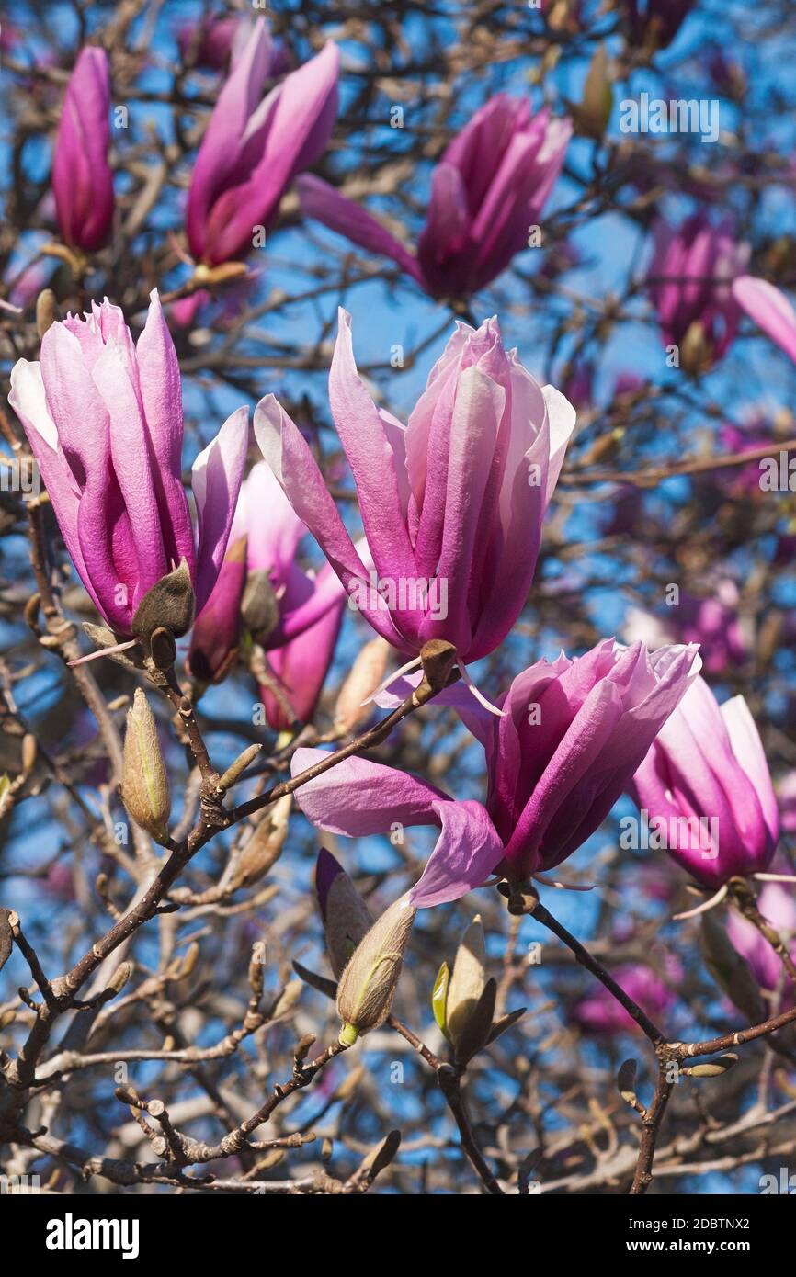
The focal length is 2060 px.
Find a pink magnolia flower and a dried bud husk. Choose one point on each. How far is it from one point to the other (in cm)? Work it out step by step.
Pink magnolia flower: pixel (523, 765), depth ≈ 50.3 cm
Dried bud husk: pixel (144, 772), depth ≈ 50.0 cm
Gap across the image ≈ 9.2 cm
Depth gap = 50.3 - 50.0 = 0.3 cm
Distance = sqrt(gap across the image^2 + depth gap^2) = sqrt(9.2^2 + 0.3^2) = 9.2 cm
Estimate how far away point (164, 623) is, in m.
0.488
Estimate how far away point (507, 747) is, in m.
0.497
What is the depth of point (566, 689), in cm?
49.3
